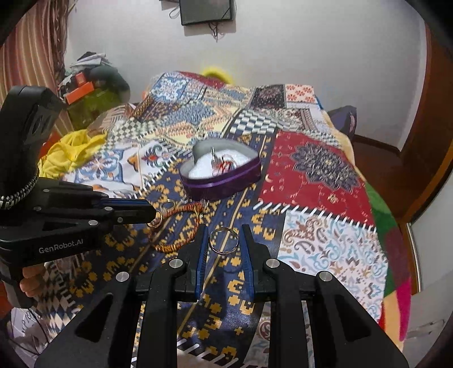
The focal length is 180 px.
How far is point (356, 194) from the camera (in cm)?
18.3
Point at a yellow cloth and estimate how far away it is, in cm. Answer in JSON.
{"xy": [76, 147], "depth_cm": 51.1}
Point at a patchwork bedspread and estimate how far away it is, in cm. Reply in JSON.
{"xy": [316, 214], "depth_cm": 16.5}
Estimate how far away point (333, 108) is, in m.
1.19
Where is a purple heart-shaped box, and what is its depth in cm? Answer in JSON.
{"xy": [219, 187], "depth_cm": 19.7}
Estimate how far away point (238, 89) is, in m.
0.71
